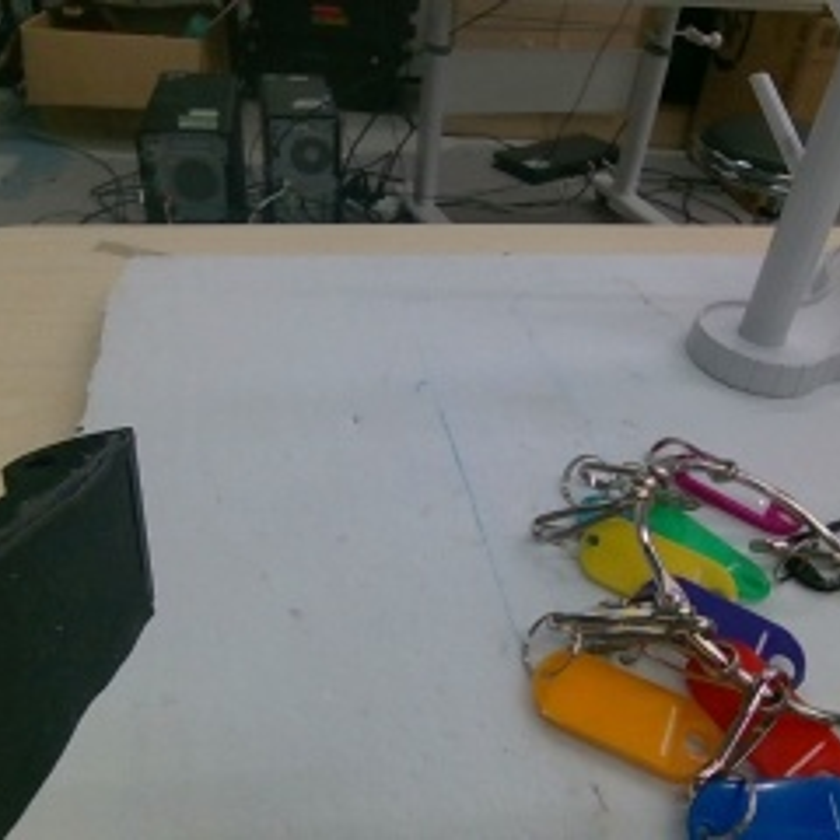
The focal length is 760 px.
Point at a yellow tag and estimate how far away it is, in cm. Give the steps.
Position in the image: (600, 705)
Opposite edges: (536, 670), (713, 755)
Size in the image = √((713 − 536)² + (755 − 670)²) = 196 px
Real size ≈ 4.7 cm
Distance = focal length × real size / size in the image = 760 × 4.7 / 196 = 18.2 cm
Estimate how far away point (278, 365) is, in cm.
30.4
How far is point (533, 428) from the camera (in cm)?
28.8
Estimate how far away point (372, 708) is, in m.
0.192
